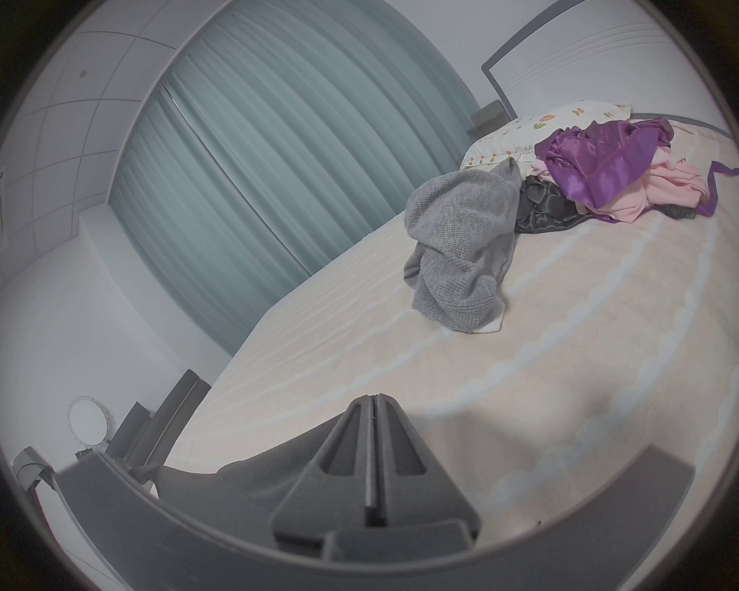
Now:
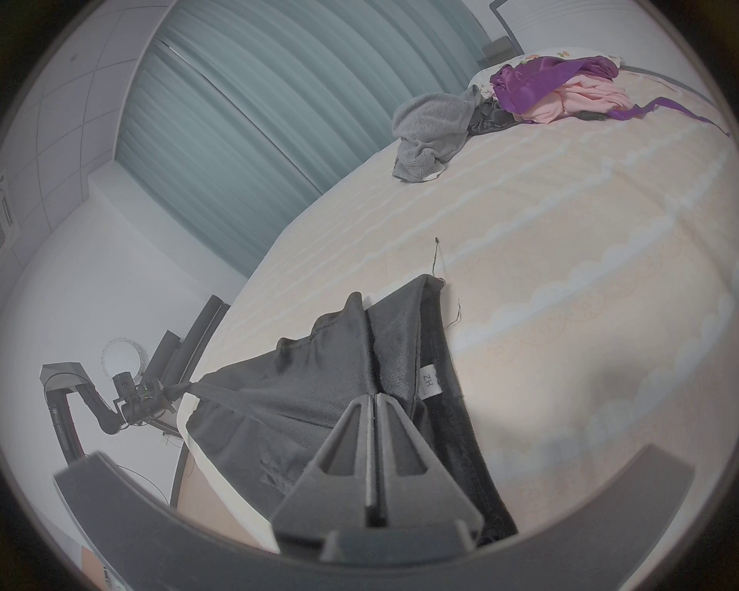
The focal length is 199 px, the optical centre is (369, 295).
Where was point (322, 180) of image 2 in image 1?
[311, 261]
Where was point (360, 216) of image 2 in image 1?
[360, 369]
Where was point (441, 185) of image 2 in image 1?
[518, 360]
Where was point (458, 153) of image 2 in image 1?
[513, 270]
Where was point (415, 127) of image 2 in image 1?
[454, 231]
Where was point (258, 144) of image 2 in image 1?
[247, 217]
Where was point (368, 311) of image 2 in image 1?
out of view
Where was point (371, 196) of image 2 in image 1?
[374, 324]
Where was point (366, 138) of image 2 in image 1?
[358, 218]
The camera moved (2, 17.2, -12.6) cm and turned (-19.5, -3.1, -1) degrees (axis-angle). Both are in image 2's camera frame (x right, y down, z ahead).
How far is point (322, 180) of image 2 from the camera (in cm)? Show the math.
In image 1: (311, 261)
Lens distortion: too large to triangulate
Depth by eye ≈ 142.7 cm
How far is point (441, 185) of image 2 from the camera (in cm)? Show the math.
In image 1: (518, 360)
Lens distortion: too large to triangulate
Depth by eye ≈ 26.2 cm
